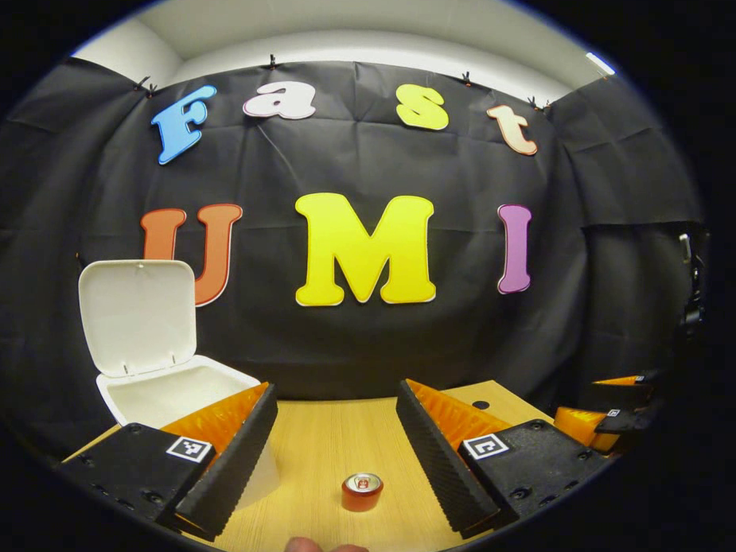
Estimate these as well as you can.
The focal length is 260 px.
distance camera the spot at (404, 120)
656 millimeters.
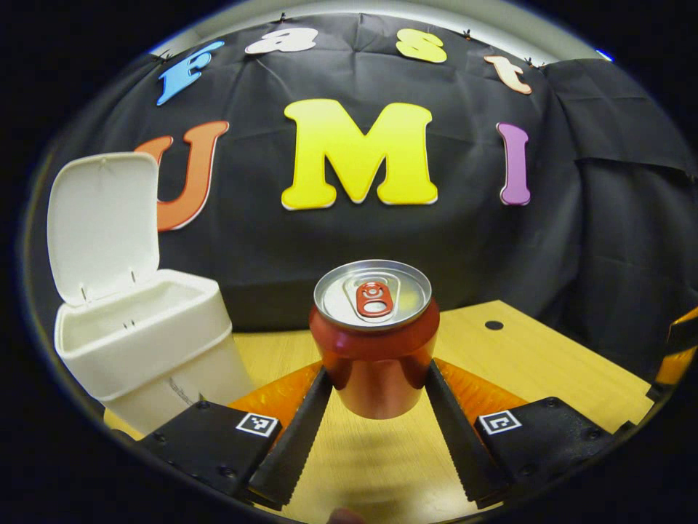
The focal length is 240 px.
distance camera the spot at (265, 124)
446 millimeters.
